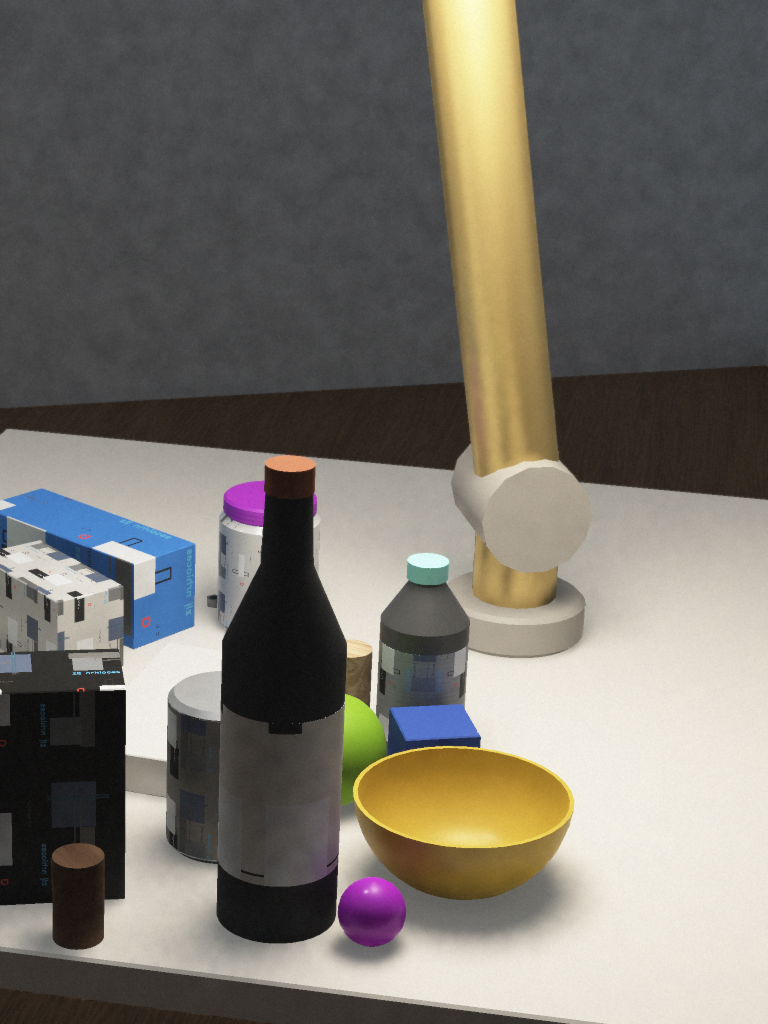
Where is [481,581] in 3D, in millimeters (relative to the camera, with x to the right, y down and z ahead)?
(80, 57, 1819)

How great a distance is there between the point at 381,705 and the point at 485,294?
338mm

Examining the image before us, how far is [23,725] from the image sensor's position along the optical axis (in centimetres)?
135.6

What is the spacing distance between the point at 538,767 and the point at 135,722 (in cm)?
30.3

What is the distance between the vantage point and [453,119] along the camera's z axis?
167.1cm

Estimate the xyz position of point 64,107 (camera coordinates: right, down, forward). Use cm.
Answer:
(-70.6, -89.4, 487.7)

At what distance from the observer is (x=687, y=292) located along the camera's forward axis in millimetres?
5545

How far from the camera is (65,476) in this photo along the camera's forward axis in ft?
7.143

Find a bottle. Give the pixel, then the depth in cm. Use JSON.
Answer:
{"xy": [281, 731], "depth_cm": 131.8}

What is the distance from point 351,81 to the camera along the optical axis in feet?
16.642

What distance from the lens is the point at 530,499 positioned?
1762mm

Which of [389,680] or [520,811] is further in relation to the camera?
[389,680]

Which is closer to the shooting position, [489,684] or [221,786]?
[221,786]

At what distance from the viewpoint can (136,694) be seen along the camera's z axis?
163.4 centimetres

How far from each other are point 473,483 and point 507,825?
386 millimetres

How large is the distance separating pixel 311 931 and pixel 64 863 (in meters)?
0.160

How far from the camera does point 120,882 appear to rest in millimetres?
1405

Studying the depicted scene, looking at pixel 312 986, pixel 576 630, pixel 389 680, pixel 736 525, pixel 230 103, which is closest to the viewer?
pixel 312 986

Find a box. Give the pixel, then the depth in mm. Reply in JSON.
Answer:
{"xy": [113, 555], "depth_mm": 1775}
